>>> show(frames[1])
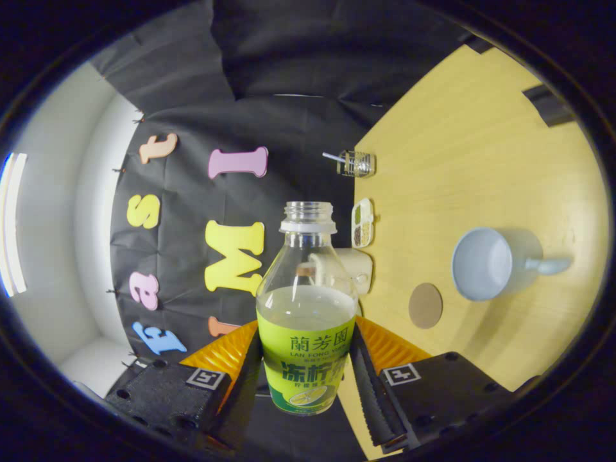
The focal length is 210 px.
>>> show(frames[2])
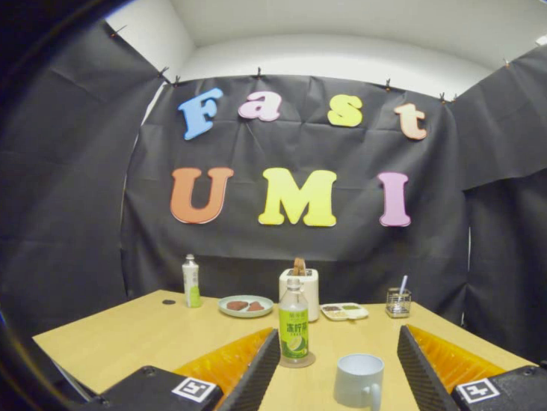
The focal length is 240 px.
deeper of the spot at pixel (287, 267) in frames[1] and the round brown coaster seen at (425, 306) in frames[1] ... the round brown coaster seen at (425, 306) in frames[1]
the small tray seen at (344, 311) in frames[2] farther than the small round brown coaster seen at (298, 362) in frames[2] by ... 319 mm
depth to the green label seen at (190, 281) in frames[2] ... 793 mm
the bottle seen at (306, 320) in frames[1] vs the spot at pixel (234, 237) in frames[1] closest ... the bottle seen at (306, 320) in frames[1]
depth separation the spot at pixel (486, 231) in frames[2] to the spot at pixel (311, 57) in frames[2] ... 551 mm
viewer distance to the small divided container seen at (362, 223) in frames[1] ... 713 mm
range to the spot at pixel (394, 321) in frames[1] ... 456 mm
